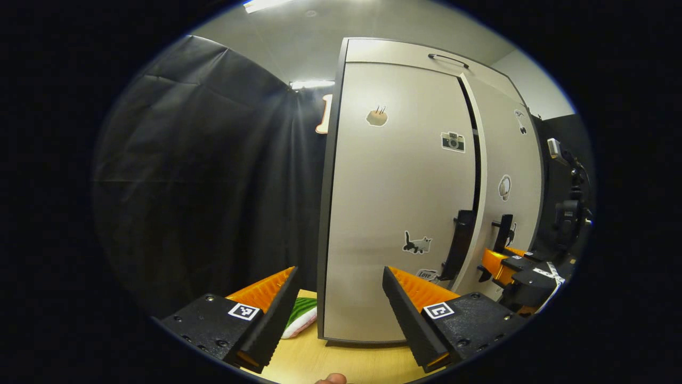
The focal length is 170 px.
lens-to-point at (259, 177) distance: 59cm
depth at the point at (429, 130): 24cm
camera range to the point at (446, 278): 21cm
